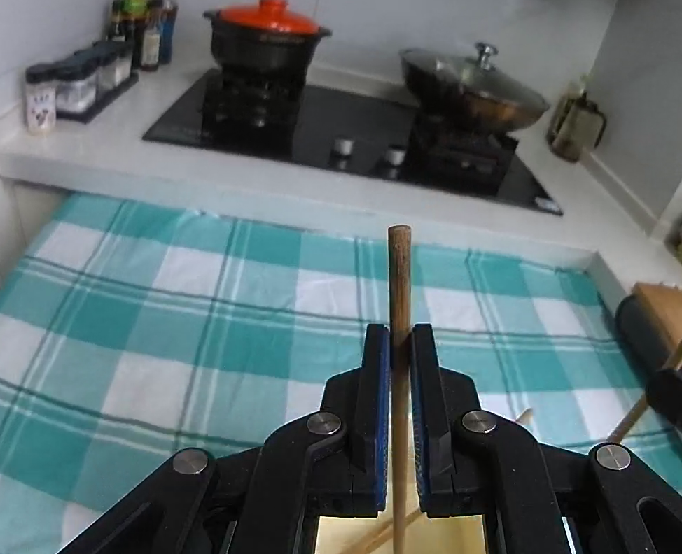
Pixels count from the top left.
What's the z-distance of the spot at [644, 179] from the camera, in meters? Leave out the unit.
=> 0.776
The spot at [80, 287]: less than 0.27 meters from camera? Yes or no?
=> no
